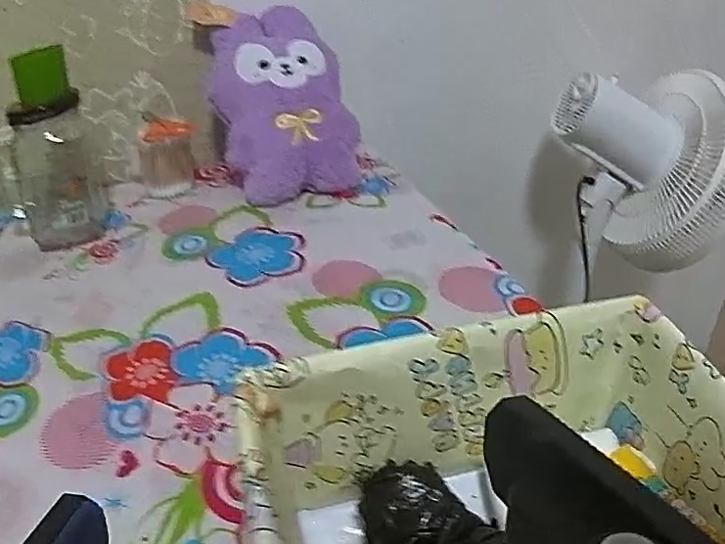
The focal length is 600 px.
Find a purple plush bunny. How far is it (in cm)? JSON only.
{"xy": [294, 137], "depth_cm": 55.0}
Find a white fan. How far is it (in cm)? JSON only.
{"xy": [680, 155], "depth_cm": 65.6}
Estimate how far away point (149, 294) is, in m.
0.46
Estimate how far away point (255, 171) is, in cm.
55.7
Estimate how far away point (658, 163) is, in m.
0.67
